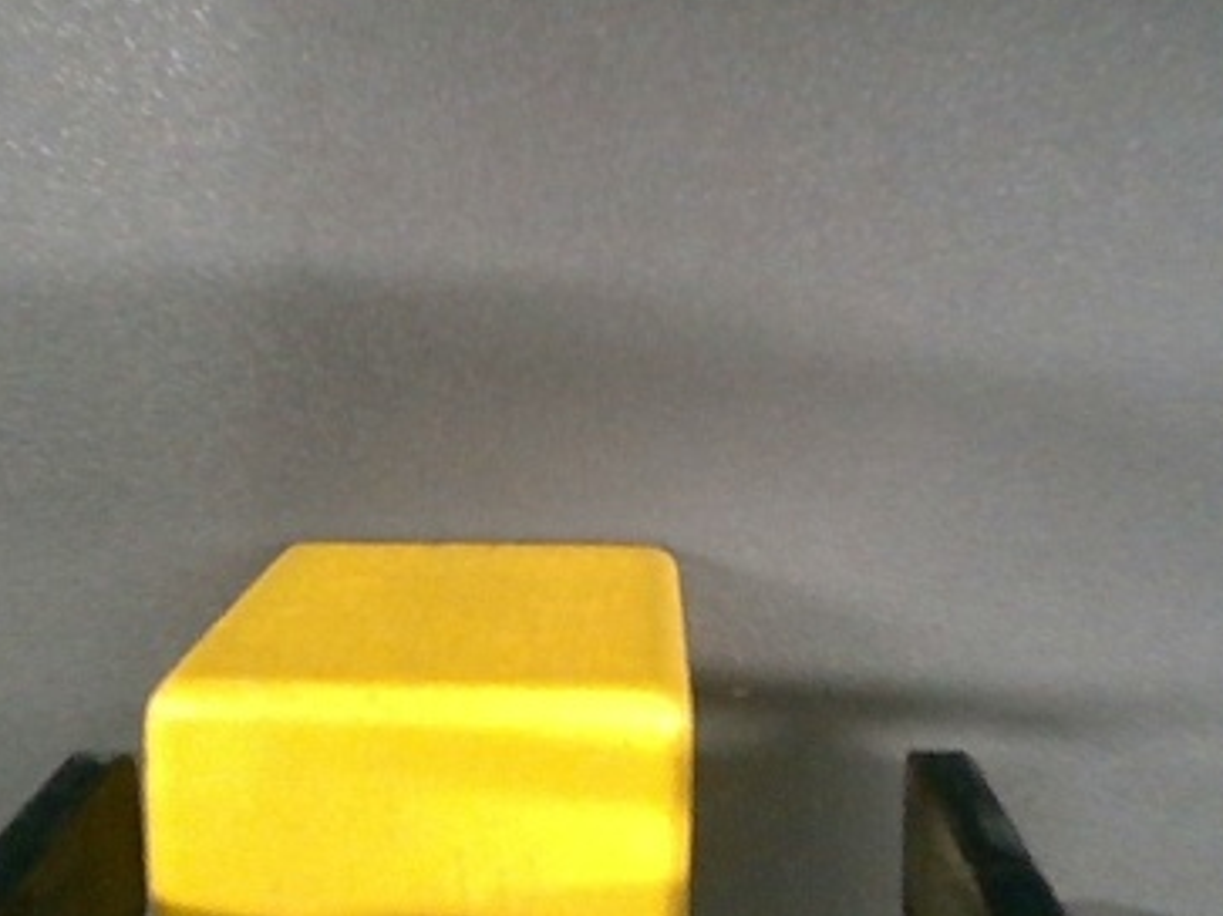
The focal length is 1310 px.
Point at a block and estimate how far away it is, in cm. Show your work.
Pixel: (419, 756)
Edge pixels: (149, 843), (688, 843)
Size in the image = 688 − 149 = 539 px
Real size ≈ 4.7 cm
Depth = focal length × real size ÷ size in the image = 1310 × 4.7 ÷ 539 = 11.4 cm
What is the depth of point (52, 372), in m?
0.164
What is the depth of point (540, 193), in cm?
16.1
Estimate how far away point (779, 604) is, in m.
0.166
